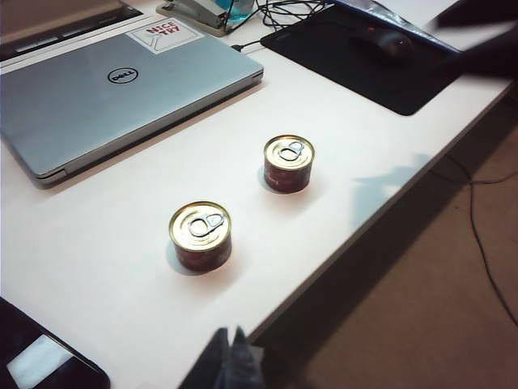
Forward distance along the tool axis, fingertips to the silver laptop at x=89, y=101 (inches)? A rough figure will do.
15in
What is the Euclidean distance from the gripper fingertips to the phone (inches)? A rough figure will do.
10in
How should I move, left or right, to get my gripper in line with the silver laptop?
Left
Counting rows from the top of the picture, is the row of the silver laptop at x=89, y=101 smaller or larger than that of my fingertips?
Smaller
